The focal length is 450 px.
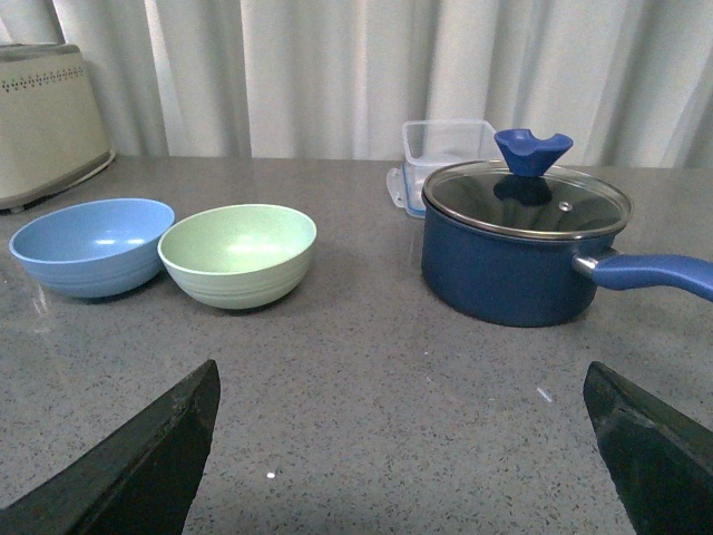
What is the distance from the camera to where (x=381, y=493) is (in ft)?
0.799

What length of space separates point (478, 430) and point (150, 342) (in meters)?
0.256

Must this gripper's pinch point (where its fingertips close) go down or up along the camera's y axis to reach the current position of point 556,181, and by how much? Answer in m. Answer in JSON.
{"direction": "up", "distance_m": 0.104}

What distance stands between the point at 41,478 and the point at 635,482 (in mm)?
297

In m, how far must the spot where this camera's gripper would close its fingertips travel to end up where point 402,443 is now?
0.191

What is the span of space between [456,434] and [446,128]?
562 mm

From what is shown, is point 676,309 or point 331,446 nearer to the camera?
point 331,446

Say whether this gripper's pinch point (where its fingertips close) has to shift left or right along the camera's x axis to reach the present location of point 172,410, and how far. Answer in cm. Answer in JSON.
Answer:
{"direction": "left", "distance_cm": 4.1}

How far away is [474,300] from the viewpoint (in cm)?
37.0

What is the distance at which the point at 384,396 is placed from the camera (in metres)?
0.304

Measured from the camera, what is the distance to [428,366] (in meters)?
0.330

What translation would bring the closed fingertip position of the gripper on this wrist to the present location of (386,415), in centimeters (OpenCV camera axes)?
(1.1, 7.1, 19.0)

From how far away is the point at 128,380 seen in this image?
1.038 ft

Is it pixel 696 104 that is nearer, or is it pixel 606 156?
pixel 696 104

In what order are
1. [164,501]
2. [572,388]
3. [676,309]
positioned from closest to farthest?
1. [164,501]
2. [572,388]
3. [676,309]

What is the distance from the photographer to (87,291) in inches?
14.68

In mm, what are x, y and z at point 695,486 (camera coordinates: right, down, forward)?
(55, 35, 71)

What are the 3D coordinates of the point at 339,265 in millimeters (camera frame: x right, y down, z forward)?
(-18, -7, 456)

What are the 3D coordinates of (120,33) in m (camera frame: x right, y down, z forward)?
(-0.379, -0.383, 0.704)

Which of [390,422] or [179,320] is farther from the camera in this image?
[179,320]

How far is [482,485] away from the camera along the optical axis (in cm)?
24.7

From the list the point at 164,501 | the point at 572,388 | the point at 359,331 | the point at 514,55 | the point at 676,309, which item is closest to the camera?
the point at 164,501

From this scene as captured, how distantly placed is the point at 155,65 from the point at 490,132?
0.540 meters

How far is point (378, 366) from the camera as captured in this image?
1.082 ft

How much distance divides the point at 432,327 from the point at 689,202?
49.1 cm

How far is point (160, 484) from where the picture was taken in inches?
2.98

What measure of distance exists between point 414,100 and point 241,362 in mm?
563
